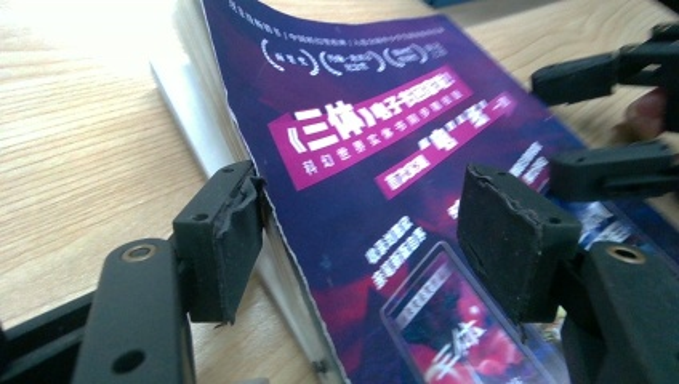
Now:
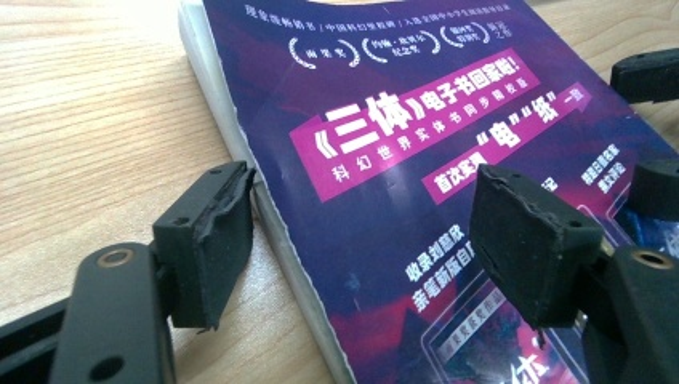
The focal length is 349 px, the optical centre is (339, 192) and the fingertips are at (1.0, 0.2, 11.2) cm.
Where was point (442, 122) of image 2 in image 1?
[390, 129]
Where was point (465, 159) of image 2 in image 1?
[410, 161]
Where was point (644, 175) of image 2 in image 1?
[563, 166]
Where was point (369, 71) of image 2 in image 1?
[326, 81]
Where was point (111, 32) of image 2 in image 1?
[86, 71]
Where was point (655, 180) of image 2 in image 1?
[571, 170]
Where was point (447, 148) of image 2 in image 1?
[395, 151]
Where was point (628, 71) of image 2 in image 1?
[543, 79]
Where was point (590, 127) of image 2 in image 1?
[515, 129]
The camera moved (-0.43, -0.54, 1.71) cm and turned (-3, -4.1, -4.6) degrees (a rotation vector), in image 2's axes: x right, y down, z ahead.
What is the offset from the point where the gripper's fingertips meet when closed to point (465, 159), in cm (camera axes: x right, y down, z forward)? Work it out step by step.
In image 1: (410, 161)
Lens distortion: small
With the camera's turn undone = (410, 161) rotated by (3, 4.1, 4.6) degrees = (440, 149)
Parallax in x = 440 − 465 = -25 px
Pixels from centre = 440 − 339 = 101 px
Depth = (focal length × move right − pixels from centre × move ahead) / parallax = (349 × (-0.43) − 101 × 1.71) / (-25) = (-150.07 − 172.71) / (-25) = -322.78 / (-25) = 12.9 cm
Right of the camera = (x − centre x) × depth / focal length = (465 − 339) × 12.9 / 349 = 4.7 cm
Down from the camera = (y − centre y) × depth / focal length = (159 − 192) × 12.9 / 349 = -1.2 cm
Offset = (right, down, depth) − fingertips = (4.7, -1.2, 12.9) − (1.0, 0.2, 11.2) = (3.7, -1.4, 1.7) cm
Between the fingers? no
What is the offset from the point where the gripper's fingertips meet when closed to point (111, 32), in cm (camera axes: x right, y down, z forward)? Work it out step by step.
In image 1: (86, 71)
Lens distortion: small
With the camera's turn undone = (86, 71) rotated by (3, 4.1, 4.6) degrees = (128, 38)
Parallax in x = 128 − 111 = 17 px
Pixels from centre = 128 − 339 = -211 px
Depth = (focal length × move right − pixels from centre × move ahead) / parallax = (349 × (-0.43) − (-211) × 1.71) / 17 = (-150.07 − (-360.81)) / 17 = 210.74 / 17 = 12.4 cm
Right of the camera = (x − centre x) × depth / focal length = (111 − 339) × 12.4 / 349 = -8.1 cm
Down from the camera = (y − centre y) × depth / focal length = (32 − 192) × 12.4 / 349 = -5.7 cm
Offset = (right, down, depth) − fingertips = (-8.1, -5.7, 12.4) − (1.0, 0.2, 11.2) = (-9.1, -5.9, 1.2) cm
Between the fingers? no
